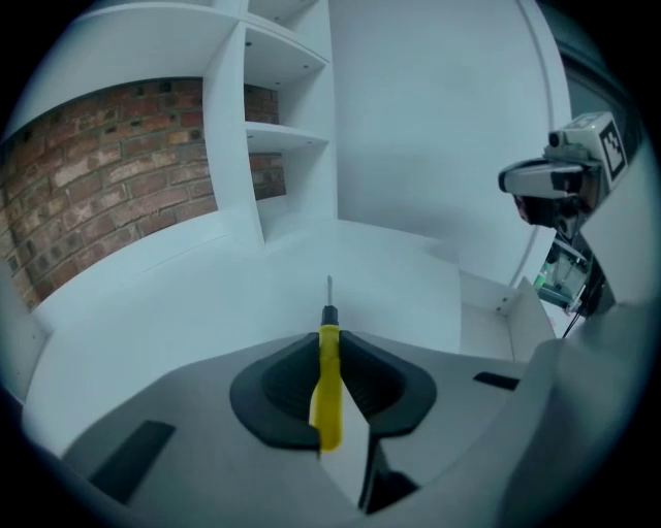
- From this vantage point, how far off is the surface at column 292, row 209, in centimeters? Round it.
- The camera is 59 centimeters from the surface at column 292, row 209.
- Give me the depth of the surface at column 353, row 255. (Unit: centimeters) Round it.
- Around 30 centimeters.
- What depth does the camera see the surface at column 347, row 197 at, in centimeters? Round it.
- Estimated at 80 centimeters.
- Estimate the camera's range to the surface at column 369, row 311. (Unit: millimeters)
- The camera is 182 millimeters from the surface at column 369, row 311.
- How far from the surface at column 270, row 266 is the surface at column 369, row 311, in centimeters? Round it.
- Best guess: 18 centimeters.
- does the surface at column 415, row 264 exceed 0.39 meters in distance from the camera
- no
